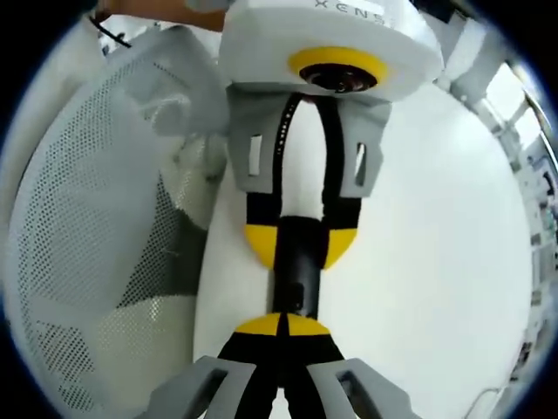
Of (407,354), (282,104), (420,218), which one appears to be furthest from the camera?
(420,218)

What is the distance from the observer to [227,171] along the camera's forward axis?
0.18 m

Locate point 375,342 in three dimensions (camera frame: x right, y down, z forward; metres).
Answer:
(0.095, 0.119, 0.138)

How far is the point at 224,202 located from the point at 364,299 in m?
0.16

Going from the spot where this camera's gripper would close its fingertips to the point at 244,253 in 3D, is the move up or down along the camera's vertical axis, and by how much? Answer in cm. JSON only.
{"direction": "up", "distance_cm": 2.8}

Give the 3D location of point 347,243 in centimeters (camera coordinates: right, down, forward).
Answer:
(5.0, 1.5, 12.9)

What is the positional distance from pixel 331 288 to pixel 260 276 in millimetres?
65

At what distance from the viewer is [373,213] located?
179 mm

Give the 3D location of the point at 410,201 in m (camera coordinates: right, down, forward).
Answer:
(0.161, -0.027, 0.187)

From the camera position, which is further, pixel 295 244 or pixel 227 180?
pixel 227 180

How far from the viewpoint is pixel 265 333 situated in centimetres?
7.8

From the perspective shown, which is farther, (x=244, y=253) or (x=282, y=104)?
(x=244, y=253)

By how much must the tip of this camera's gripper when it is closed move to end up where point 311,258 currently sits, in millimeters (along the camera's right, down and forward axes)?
(15, -26, 21)

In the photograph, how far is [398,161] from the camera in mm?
206

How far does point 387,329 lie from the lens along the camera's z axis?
142 mm

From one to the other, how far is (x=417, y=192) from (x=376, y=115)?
169 millimetres

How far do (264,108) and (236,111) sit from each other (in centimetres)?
1.5

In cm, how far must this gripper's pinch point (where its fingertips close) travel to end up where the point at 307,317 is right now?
2.4

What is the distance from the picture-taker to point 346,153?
0.10 meters

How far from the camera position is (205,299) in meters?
0.14

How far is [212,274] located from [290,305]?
0.07 m

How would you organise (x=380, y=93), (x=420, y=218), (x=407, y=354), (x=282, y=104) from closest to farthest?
(x=380, y=93) < (x=282, y=104) < (x=407, y=354) < (x=420, y=218)

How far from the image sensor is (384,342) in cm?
13.7

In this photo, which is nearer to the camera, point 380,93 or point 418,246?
point 380,93

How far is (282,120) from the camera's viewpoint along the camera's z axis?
0.09 m

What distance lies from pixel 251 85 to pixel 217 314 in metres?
0.17

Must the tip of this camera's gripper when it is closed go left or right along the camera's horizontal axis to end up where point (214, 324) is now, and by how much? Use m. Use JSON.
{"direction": "left", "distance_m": 0.068}
